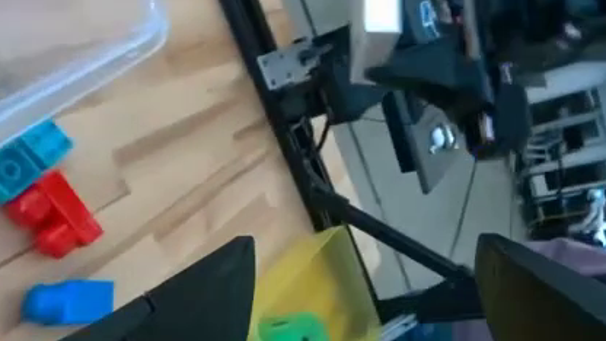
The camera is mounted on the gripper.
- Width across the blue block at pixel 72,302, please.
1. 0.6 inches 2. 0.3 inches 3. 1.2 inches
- 3.
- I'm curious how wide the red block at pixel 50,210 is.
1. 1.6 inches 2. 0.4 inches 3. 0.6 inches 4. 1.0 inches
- 1.
